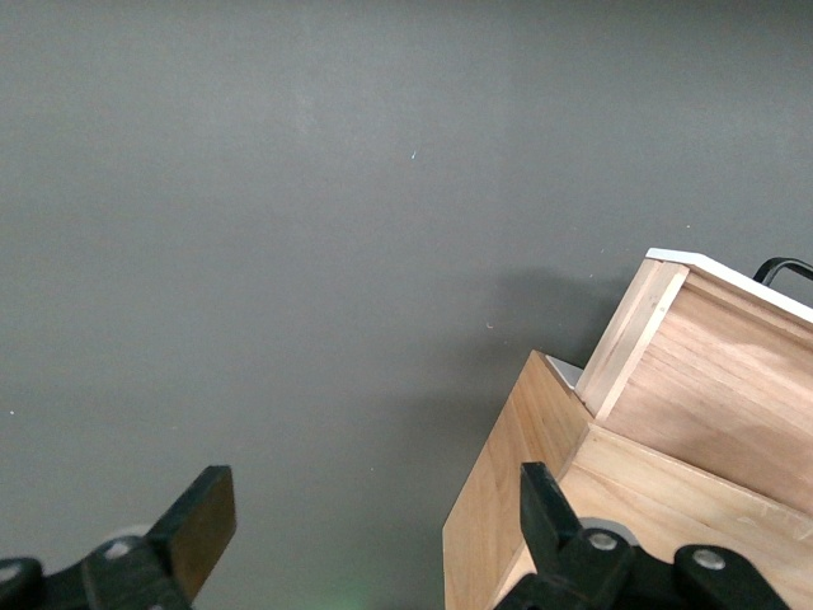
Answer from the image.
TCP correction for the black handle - 29.6 cm to the right, 7.7 cm up.
